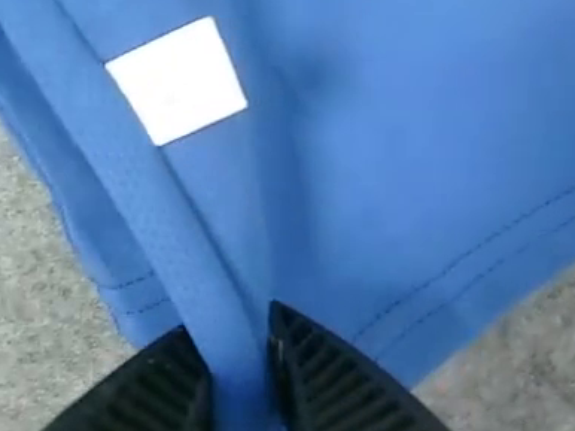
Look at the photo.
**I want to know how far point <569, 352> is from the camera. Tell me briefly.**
20.6 cm or so.

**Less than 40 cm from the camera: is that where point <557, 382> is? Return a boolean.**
True

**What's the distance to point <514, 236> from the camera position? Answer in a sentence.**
It's 17.3 cm away.

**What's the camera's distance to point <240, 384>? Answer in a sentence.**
It's about 12.2 cm away.

